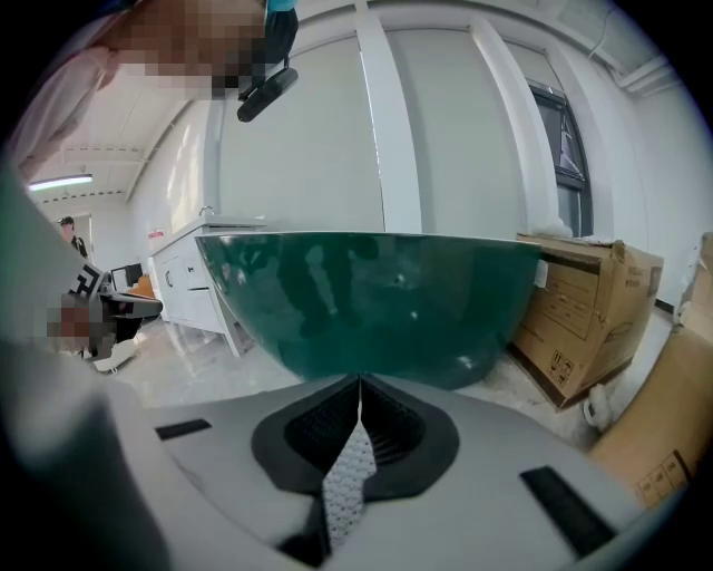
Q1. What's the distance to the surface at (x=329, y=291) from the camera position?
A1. About 35.5 cm.

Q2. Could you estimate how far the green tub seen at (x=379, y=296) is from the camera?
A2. About 35.2 cm.

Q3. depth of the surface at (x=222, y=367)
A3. About 74.6 cm.

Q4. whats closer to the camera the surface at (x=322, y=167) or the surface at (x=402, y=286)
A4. The surface at (x=402, y=286).

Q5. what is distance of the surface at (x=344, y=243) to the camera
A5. About 31.5 cm.

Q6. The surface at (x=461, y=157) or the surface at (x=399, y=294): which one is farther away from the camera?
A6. The surface at (x=461, y=157).

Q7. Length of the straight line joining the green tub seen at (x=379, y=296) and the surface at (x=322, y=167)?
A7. About 115.5 cm.

